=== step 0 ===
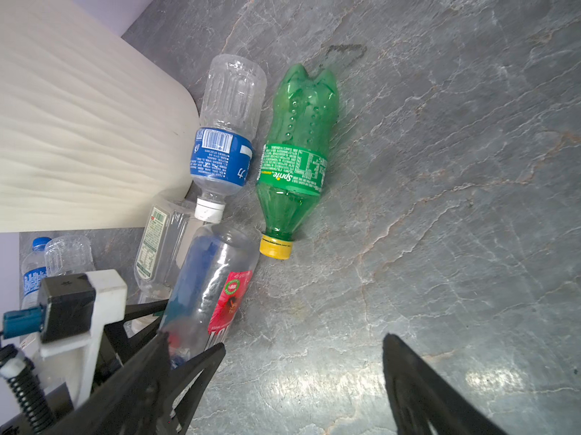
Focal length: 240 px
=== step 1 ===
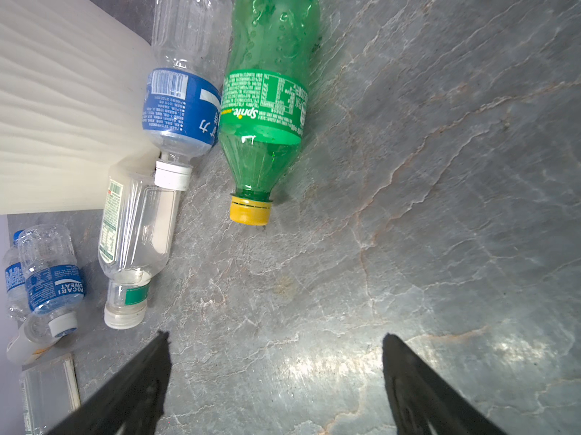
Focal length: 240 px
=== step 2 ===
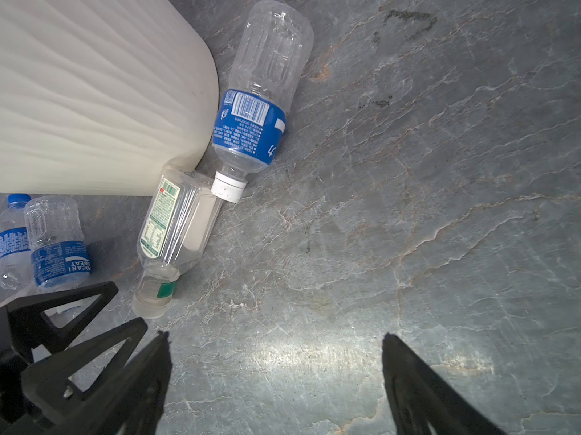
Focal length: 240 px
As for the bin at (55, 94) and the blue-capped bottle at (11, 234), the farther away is the blue-capped bottle.
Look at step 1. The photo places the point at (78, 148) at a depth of 8.2in.
